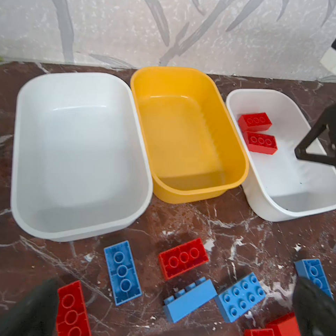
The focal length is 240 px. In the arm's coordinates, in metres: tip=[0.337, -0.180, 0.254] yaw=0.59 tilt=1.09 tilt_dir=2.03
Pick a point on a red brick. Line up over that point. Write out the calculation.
Red brick: at (73, 318)
Spot straight below the gripper: (124, 322)
Error right in the image ~ -0.057 m
Error up in the image ~ 0.002 m
Image right, in the arm's axes = (cos(yaw), sin(yaw)) = (cos(0.59), sin(0.59)) = (0.831, 0.556)
Image up, in the arm's axes = (-sin(yaw), cos(yaw)) = (-0.556, 0.831)
Move = error right * image right + error up * image up = -0.057 * (0.831, 0.556) + 0.002 * (-0.556, 0.831) = (-0.048, -0.030) m
Goal = tip + move = (0.337, -0.180) + (-0.048, -0.030) = (0.289, -0.210) m
Length of the move = sqrt((-0.048)**2 + (-0.030)**2) = 0.057 m
Lined up before moving (within 0.02 m)? 0.057 >= 0.02, so no
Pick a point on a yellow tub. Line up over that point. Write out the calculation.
Yellow tub: at (189, 76)
Spot straight below the gripper: (124, 322)
Error right in the image ~ 0.079 m
Error up in the image ~ 0.378 m
Image right, in the arm's axes = (cos(yaw), sin(yaw)) = (cos(0.59), sin(0.59)) = (0.831, 0.556)
Image up, in the arm's axes = (-sin(yaw), cos(yaw)) = (-0.556, 0.831)
Move = error right * image right + error up * image up = 0.079 * (0.831, 0.556) + 0.378 * (-0.556, 0.831) = (-0.145, 0.358) m
Goal = tip + move = (0.337, -0.180) + (-0.145, 0.358) = (0.192, 0.178) m
Length of the move = sqrt((-0.145)**2 + 0.358**2) = 0.386 m
Lined up before moving (within 0.02 m)? 0.386 >= 0.02, so no
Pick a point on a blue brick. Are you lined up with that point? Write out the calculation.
Blue brick: at (122, 273)
Spot straight below the gripper: (124, 322)
Error right in the image ~ -0.009 m
Error up in the image ~ 0.049 m
Image right, in the arm's axes = (cos(yaw), sin(yaw)) = (cos(0.59), sin(0.59)) = (0.831, 0.556)
Image up, in the arm's axes = (-sin(yaw), cos(yaw)) = (-0.556, 0.831)
Move = error right * image right + error up * image up = -0.009 * (0.831, 0.556) + 0.049 * (-0.556, 0.831) = (-0.035, 0.036) m
Goal = tip + move = (0.337, -0.180) + (-0.035, 0.036) = (0.302, -0.144) m
Length of the move = sqrt((-0.035)**2 + 0.036**2) = 0.050 m
Lined up (within 0.02 m)? 0.050 >= 0.02, so no
